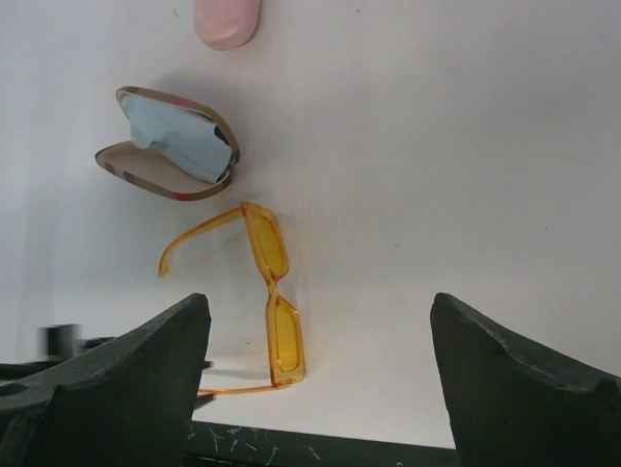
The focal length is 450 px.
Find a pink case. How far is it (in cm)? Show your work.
Position in the image: (228, 21)
Endpoints: (194, 25), (258, 25)
Size in the image = 258 − 194 = 64 px
Real size ≈ 6.1 cm
Distance = focal length × real size / size in the image = 450 × 6.1 / 64 = 42.9 cm
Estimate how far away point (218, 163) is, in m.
0.400
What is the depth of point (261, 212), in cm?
36.5
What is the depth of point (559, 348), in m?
0.265
